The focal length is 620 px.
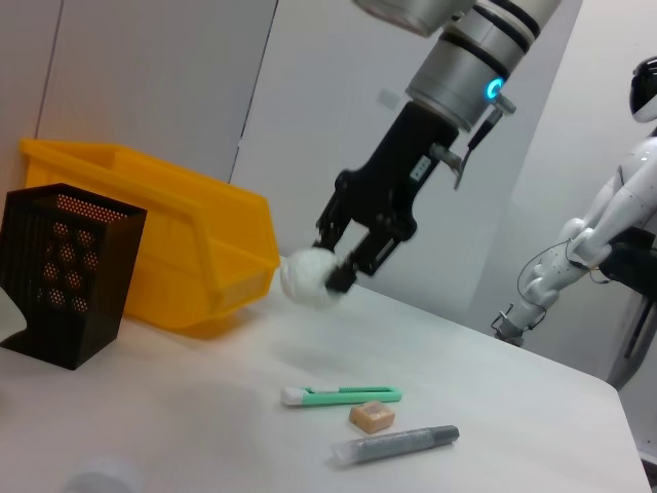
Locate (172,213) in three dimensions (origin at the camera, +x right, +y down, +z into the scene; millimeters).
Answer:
(-123, -30, 517)

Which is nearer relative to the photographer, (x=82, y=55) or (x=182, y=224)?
(x=182, y=224)

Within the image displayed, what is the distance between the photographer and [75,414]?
1.273 feet

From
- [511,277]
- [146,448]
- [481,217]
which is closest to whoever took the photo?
[146,448]

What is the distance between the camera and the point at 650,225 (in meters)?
2.119

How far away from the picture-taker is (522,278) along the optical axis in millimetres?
2120

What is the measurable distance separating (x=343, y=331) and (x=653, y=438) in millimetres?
1972

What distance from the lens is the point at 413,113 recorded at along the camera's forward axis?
1.553 ft

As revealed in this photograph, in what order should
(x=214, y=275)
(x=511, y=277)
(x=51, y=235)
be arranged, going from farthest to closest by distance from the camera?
(x=511, y=277) → (x=214, y=275) → (x=51, y=235)

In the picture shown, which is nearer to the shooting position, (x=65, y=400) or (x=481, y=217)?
(x=65, y=400)

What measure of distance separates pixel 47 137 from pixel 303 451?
0.373 metres

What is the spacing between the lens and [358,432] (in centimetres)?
47.1

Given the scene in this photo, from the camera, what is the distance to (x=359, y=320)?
0.735 meters

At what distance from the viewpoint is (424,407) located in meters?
0.554

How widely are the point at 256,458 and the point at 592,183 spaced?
239.3 centimetres

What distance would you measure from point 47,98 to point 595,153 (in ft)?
7.638

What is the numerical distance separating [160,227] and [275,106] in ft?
1.473

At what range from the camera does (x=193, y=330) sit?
0.567 meters

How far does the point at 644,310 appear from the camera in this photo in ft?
7.306

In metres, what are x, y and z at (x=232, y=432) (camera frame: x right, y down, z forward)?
(-0.060, 0.123, 0.420)

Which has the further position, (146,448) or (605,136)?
(605,136)

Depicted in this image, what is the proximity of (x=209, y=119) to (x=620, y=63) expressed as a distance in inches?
82.30

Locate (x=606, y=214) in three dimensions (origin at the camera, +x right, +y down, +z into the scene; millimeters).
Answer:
(913, -111, 2027)
